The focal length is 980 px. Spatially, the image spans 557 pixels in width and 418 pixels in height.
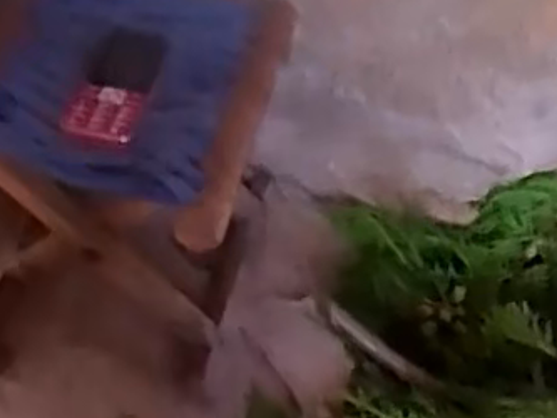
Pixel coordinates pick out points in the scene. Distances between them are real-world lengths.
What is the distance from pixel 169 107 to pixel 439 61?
279 millimetres

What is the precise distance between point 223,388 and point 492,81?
0.36 m

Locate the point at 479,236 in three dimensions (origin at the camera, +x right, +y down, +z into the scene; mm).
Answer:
(200, 27, 976)

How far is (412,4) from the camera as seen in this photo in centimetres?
91.1

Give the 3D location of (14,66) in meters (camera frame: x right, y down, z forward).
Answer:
(-0.205, -0.111, 0.765)

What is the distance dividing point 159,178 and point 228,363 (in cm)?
22.6

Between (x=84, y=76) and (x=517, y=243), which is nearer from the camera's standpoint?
(x=84, y=76)

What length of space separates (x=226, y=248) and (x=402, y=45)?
25.8 centimetres

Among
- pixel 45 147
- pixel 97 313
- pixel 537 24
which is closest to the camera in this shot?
pixel 45 147

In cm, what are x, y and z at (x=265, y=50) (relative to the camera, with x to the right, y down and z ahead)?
(-1.1, -12.9, 80.0)

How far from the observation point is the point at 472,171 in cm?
98.7

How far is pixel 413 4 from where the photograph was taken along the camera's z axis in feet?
2.99

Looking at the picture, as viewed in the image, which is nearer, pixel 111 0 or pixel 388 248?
pixel 111 0

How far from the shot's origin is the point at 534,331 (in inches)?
31.66

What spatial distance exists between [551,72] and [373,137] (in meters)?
0.22

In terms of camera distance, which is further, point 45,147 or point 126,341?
point 126,341

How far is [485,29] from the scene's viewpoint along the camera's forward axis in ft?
2.91

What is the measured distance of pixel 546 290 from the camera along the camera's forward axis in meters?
0.95

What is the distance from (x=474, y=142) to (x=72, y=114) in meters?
0.41

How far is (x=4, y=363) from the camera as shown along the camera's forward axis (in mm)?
869

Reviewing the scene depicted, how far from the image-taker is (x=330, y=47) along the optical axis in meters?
0.97

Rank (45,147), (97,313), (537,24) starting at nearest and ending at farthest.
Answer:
(45,147) < (537,24) < (97,313)

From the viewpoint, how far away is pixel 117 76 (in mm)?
758
